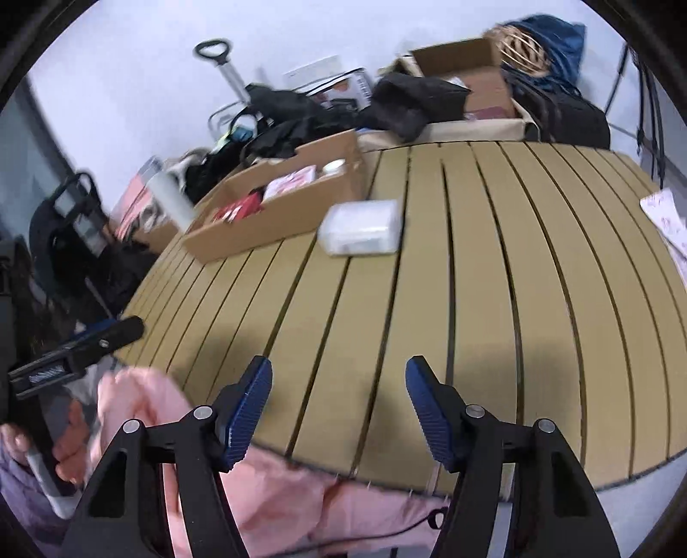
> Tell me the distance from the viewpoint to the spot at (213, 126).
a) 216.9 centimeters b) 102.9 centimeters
b) 102.9 centimeters
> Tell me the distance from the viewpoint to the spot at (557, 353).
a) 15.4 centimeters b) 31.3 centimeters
a) 15.4 centimeters
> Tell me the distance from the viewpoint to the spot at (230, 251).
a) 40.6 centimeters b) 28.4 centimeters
a) 40.6 centimeters
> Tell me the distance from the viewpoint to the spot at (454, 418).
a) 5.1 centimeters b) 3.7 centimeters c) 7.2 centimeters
c) 7.2 centimeters
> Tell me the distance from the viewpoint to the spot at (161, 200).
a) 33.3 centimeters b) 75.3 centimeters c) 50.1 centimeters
c) 50.1 centimeters
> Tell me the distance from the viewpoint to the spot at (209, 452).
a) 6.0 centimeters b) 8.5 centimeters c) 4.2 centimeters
a) 6.0 centimeters
